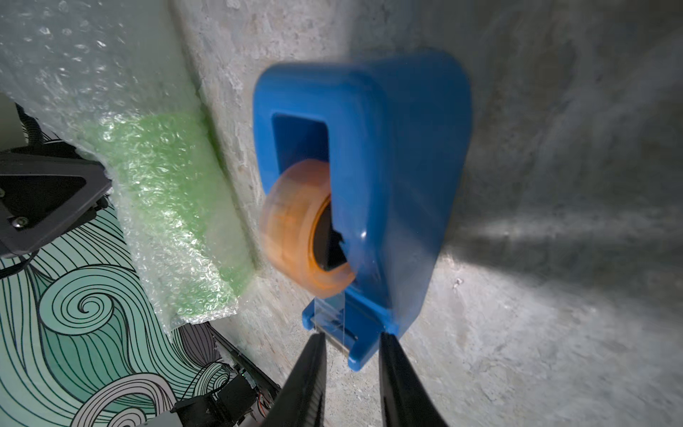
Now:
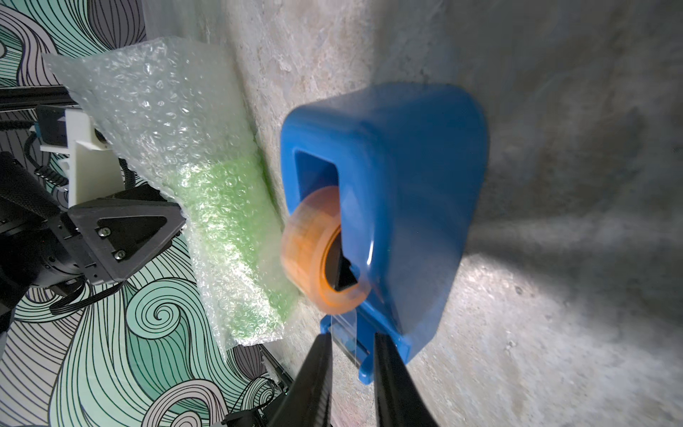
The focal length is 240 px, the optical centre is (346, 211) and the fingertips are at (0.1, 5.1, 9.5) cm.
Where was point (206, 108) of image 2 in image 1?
[131, 45]
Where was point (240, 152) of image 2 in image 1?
[178, 105]
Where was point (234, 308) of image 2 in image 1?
[180, 284]
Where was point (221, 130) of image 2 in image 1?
[152, 75]
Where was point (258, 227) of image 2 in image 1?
[203, 192]
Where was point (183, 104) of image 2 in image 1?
[98, 36]
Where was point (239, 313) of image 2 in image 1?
[185, 289]
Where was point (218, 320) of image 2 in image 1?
[159, 296]
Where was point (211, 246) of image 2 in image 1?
[146, 213]
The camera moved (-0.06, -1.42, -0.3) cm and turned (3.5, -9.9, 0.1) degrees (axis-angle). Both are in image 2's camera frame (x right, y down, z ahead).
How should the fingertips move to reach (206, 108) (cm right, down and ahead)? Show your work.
In image 1: (131, 45)
Lens distortion: small, but non-square pixels can throw off triangulation
Estimated depth ≈ 18.4 cm
Right of the camera ≈ -10.8 cm
Down from the camera ≈ -7.4 cm
Offset = (right, down, depth) - fingertips = (-10.8, -7.4, 18.4) - (0.1, 5.1, 9.5) = (-10.9, -12.5, 8.9) cm
Between the fingers? no
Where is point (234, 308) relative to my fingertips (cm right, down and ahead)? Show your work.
In image 1: (180, 284)
Lens distortion: small, but non-square pixels can throw off triangulation
Estimated depth ≈ 23.3 cm
Right of the camera ≈ -10.9 cm
Down from the camera ≈ 8.8 cm
Offset = (right, down, depth) - fingertips = (-10.9, 8.8, 23.3) - (0.1, 5.1, 9.5) = (-11.0, 3.7, 13.8) cm
Between the fingers? no
